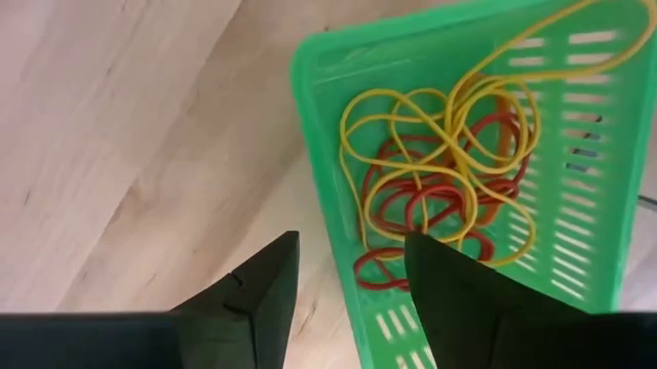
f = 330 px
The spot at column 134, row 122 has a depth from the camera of 125 millimetres.
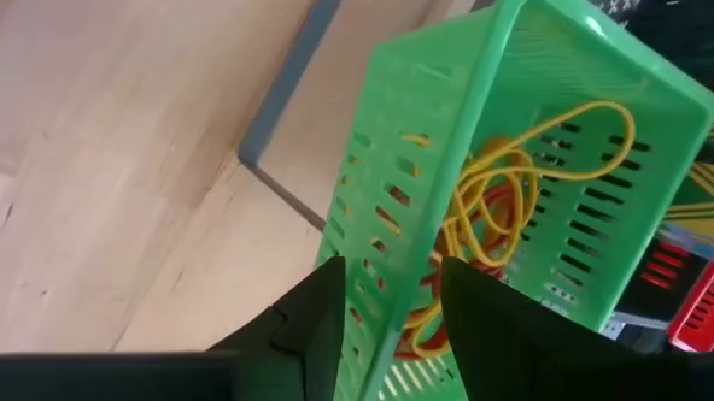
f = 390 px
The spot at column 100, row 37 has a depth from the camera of 207 millimetres.
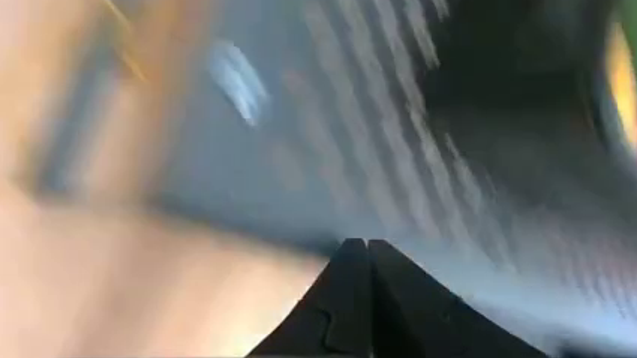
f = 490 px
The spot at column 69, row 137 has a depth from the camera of 213 millimetres.
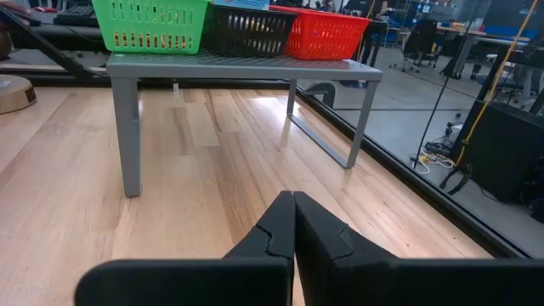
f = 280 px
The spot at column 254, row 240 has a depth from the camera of 66 millimetres.
